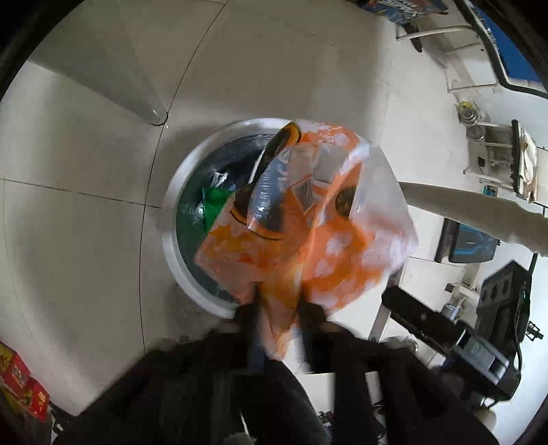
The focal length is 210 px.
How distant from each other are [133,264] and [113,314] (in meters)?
0.20

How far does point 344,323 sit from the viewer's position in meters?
0.77

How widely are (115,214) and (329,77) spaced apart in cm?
66.9

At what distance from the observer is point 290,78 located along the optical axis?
436 millimetres

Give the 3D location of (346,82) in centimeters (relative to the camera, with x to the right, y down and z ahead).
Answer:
(21.2, -44.8, 48.2)

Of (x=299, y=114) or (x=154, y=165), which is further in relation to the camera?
(x=299, y=114)

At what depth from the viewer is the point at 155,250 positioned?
45.4 cm

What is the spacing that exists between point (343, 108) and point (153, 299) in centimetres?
75.3

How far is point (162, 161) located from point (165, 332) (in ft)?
1.58

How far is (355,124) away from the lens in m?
0.53

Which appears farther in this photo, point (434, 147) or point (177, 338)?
point (434, 147)

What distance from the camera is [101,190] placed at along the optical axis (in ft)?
1.20

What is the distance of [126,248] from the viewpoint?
16.70 inches

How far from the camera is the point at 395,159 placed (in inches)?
24.34

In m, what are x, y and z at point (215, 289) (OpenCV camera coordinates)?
(-0.090, 0.084, 0.296)

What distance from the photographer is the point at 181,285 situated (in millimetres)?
247

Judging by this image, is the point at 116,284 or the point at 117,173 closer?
the point at 117,173

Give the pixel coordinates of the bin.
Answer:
[178,219]

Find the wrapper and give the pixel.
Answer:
(308, 233)
